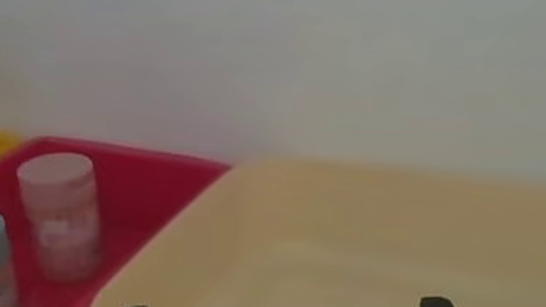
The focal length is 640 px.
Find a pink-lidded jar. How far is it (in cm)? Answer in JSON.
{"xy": [57, 181], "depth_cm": 41.4}
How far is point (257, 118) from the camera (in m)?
0.47
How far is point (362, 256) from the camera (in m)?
0.47
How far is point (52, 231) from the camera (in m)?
0.42
